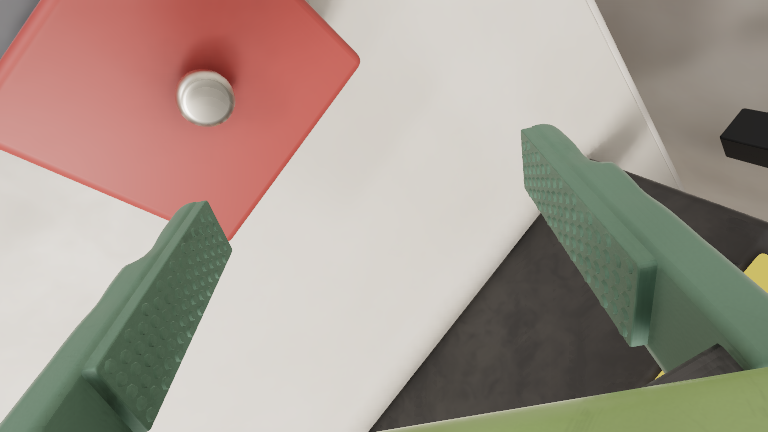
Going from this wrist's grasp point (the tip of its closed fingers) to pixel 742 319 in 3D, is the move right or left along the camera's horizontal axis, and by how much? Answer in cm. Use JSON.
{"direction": "right", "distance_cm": 5.7}

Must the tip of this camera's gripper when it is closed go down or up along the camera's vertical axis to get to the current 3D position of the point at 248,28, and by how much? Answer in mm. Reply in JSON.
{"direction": "up", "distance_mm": 91}

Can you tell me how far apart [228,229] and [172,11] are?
0.126 meters

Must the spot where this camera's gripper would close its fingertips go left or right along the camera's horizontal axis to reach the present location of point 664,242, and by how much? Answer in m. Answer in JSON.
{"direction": "right", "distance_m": 0.057}

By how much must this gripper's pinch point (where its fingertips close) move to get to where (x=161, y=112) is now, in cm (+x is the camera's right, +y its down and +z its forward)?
(-10.9, -4.6, 7.8)

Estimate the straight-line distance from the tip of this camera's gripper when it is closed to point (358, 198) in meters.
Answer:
0.275

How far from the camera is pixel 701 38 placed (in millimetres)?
1000

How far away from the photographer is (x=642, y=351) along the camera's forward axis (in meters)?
0.407

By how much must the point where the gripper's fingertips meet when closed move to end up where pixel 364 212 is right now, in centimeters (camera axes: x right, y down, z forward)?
(-1.4, 0.4, 28.4)

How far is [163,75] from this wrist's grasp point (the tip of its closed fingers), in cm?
14.2

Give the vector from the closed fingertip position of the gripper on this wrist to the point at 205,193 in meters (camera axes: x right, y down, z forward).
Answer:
(-0.100, -0.006, 0.110)

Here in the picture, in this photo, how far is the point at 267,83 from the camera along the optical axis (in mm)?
246

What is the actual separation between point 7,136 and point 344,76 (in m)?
0.171

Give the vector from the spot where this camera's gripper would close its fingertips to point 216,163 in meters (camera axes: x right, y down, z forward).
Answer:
(-0.092, -0.023, 0.105)

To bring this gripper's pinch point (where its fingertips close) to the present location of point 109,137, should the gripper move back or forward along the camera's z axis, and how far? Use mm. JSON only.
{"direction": "forward", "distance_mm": 71}

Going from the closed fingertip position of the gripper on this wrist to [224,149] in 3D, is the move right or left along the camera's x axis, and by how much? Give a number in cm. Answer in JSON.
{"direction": "left", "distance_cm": 8.6}

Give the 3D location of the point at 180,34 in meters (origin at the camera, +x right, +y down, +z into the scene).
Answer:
(-0.100, -0.089, 0.213)

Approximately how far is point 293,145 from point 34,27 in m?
0.132

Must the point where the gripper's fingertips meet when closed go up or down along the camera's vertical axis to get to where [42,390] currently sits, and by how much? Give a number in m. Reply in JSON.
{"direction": "down", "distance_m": 0.041}

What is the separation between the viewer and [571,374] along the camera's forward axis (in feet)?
1.440
